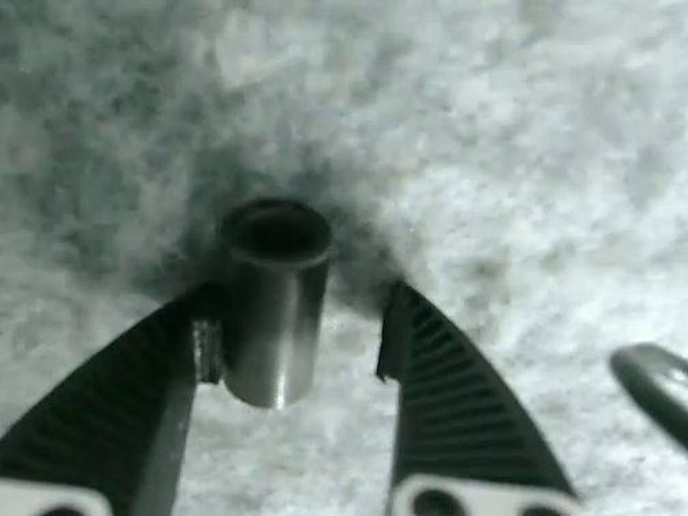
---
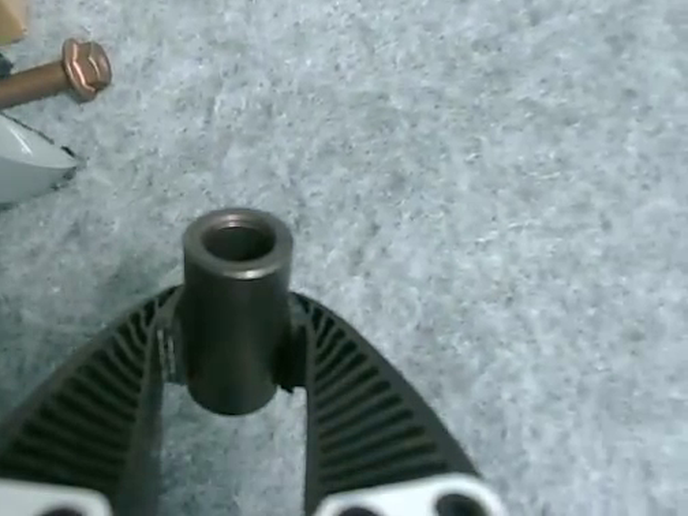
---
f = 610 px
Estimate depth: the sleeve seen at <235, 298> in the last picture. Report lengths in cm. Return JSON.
{"result_cm": 10.5}
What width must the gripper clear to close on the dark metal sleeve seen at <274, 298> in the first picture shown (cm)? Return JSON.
{"result_cm": 1.7}
